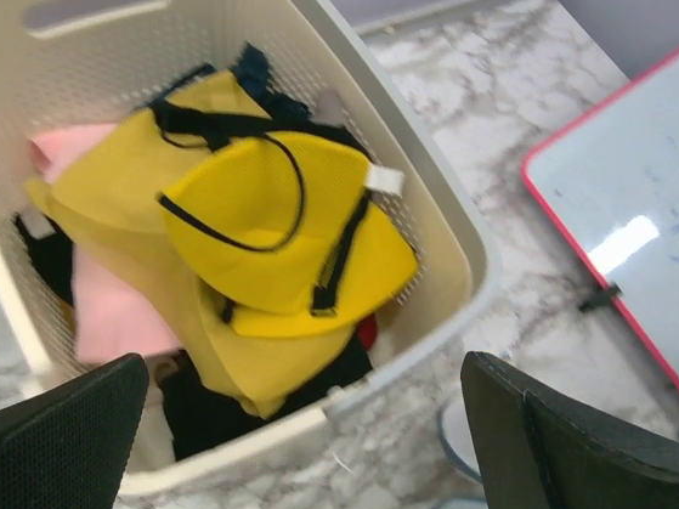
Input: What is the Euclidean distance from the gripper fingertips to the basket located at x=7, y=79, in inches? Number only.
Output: 15.7
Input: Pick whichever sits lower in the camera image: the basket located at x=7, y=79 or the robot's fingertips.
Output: the robot's fingertips
